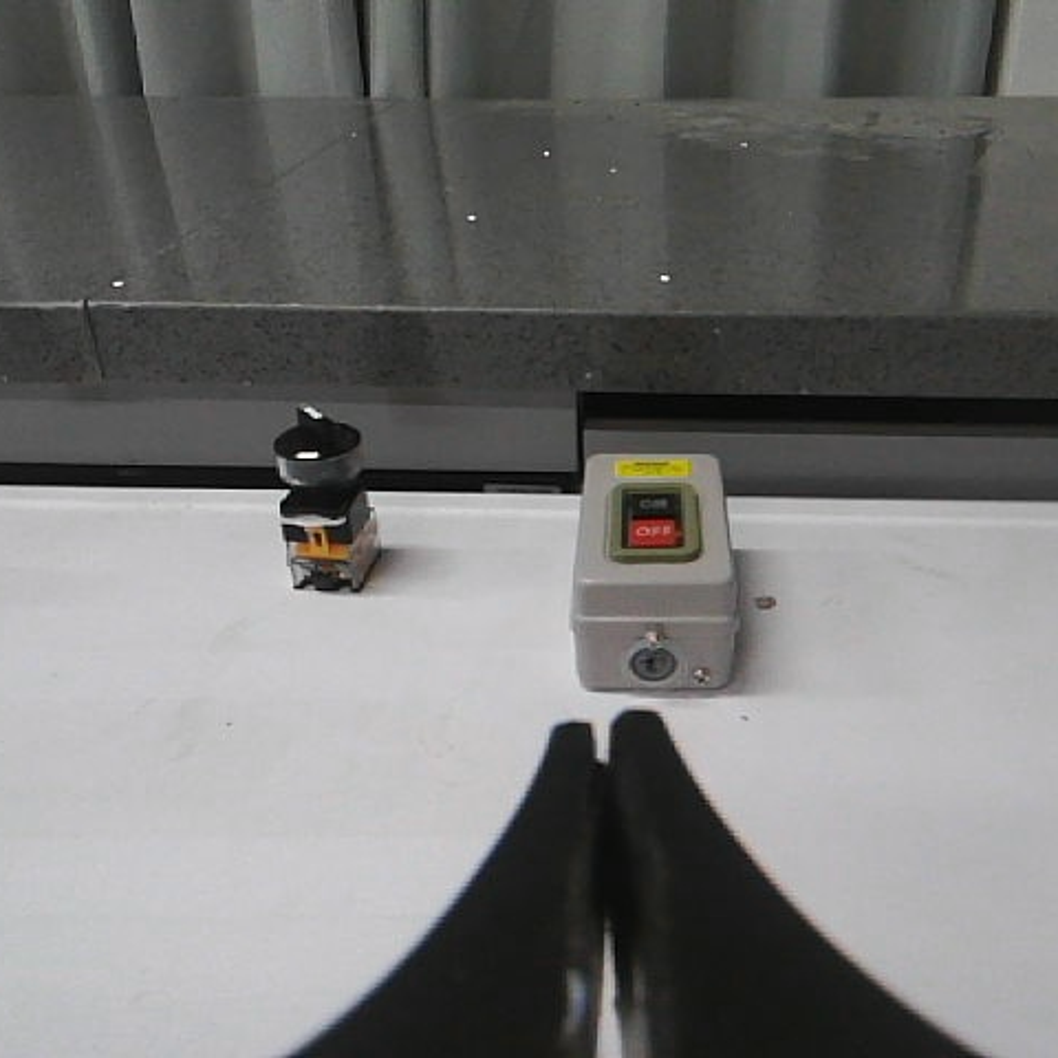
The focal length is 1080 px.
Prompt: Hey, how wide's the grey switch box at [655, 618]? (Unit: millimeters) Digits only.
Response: 56

